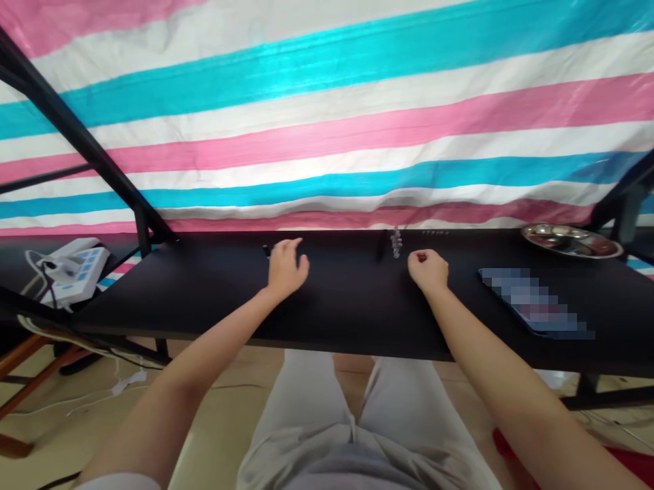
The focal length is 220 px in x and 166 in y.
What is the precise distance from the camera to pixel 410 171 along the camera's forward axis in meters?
0.49

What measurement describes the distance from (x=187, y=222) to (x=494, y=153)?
0.78 m

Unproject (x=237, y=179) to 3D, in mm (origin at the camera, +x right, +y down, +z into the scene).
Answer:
(-203, -195, 467)

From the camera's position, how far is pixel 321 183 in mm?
503

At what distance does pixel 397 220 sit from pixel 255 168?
15.25 inches

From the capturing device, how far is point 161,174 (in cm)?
48.4

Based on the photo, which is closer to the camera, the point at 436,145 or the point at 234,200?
the point at 436,145

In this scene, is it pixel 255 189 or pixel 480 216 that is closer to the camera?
pixel 255 189

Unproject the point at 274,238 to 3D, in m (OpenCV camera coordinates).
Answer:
(-0.184, -0.032, 0.736)

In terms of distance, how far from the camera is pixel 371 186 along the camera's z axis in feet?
1.72

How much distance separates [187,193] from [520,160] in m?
0.72

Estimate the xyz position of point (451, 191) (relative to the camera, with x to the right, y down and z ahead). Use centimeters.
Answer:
(27.6, -16.1, 52.4)

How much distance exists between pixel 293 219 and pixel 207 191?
239mm

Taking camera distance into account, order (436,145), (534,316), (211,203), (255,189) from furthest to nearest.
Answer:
(211,203) > (255,189) > (436,145) > (534,316)

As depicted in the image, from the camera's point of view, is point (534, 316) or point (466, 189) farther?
point (466, 189)

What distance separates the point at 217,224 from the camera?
24.30 inches

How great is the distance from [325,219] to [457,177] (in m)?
0.31

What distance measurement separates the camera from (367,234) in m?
0.61

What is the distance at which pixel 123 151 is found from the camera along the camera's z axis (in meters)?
0.44

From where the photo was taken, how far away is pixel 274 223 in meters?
0.61

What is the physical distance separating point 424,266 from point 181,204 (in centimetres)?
63.9

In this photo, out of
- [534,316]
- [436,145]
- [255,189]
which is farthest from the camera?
[255,189]

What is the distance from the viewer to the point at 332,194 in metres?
0.54
